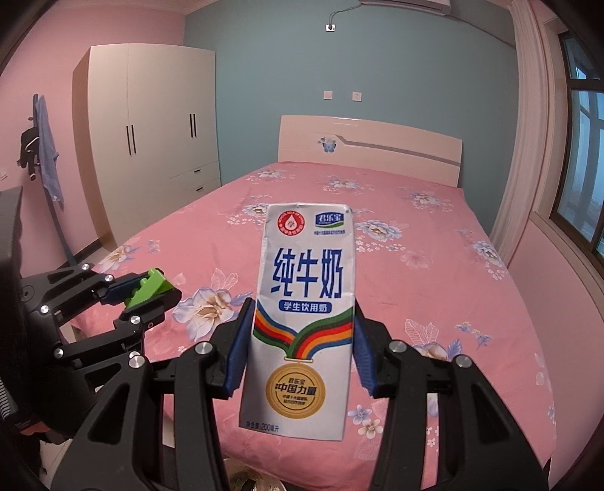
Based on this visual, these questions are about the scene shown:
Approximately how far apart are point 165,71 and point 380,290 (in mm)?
2514

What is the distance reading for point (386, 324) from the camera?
1.851 feet

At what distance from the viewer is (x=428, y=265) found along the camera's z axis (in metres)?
0.787

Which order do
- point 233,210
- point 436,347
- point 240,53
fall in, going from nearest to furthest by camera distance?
point 436,347 → point 233,210 → point 240,53

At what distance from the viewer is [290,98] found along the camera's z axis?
1.974m

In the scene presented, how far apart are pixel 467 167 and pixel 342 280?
7.454ft

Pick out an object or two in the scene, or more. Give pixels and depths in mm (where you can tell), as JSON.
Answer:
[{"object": "white wardrobe", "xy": [151, 136], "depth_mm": 1644}, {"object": "rack", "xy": [34, 117]}, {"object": "pale headboard", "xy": [370, 147], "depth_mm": 1898}, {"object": "white milk carton", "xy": [305, 302], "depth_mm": 105}, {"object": "brick", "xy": [149, 289], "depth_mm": 143}]

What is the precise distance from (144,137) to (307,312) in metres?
2.288

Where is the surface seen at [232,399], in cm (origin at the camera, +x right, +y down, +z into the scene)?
(-13.7, 31.2, 38.8)

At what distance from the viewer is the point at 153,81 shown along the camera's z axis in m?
1.388

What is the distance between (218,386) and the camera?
0.210 ft

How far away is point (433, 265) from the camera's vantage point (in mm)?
787

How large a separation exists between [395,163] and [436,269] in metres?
1.437

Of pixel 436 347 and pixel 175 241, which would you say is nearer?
pixel 436 347

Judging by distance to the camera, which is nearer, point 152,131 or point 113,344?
point 113,344

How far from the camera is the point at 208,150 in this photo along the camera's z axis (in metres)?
2.438

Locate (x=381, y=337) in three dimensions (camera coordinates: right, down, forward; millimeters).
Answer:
(34, 37, 86)

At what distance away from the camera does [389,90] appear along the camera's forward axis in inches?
63.23
